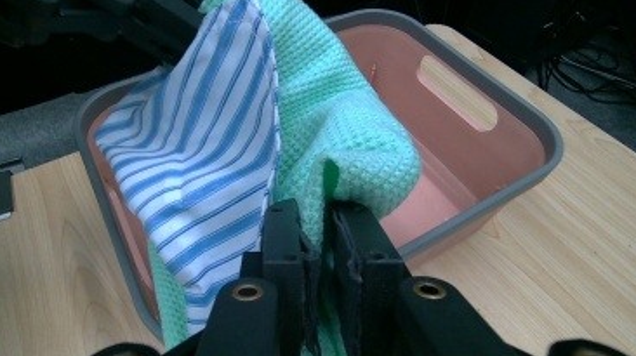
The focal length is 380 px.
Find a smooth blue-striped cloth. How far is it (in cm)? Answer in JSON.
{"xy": [190, 138], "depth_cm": 13.1}
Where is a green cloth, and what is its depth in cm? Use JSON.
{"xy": [348, 151], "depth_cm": 9.4}
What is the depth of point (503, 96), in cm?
25.8
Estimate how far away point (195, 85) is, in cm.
12.3
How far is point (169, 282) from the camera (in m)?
0.120
